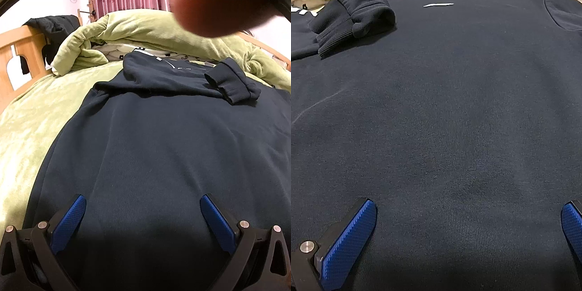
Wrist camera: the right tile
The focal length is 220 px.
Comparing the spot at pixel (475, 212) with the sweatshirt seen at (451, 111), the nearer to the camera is the spot at pixel (475, 212).
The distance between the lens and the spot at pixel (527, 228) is 0.086 m.
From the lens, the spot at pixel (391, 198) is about 0.103 m away.
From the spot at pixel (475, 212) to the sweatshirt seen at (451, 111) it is 0.067 m.
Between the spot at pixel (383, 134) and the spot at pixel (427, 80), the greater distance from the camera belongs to the spot at pixel (427, 80).
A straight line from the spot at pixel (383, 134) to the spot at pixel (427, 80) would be 0.058 m long.
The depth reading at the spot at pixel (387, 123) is 0.135 m.
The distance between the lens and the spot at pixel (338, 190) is 0.108 m.
